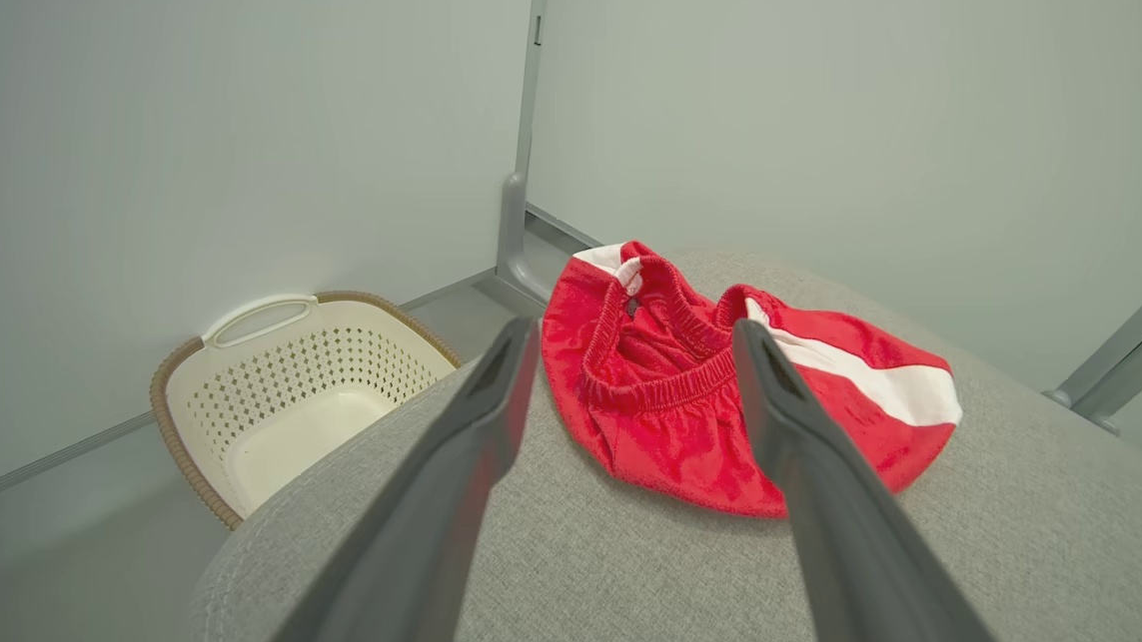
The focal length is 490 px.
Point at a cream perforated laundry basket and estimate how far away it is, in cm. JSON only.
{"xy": [307, 364], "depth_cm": 59.7}
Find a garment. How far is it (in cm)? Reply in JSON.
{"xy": [635, 334], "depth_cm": 29.6}
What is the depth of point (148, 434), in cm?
50.6
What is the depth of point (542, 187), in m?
0.987
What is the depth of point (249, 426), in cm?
56.7
